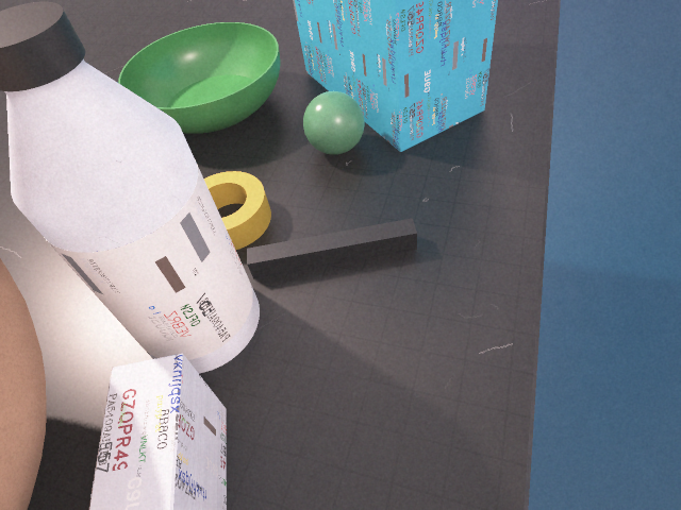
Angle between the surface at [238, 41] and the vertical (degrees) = 20
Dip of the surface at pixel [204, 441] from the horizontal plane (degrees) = 90
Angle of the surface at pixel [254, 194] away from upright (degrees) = 90
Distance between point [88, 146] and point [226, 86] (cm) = 28
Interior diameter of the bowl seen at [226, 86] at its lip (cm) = 12
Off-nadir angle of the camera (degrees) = 40
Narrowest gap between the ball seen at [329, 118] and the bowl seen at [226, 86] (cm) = 4
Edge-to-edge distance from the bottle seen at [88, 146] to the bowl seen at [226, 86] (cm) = 12
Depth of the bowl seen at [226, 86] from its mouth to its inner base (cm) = 4
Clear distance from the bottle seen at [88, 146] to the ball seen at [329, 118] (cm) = 11
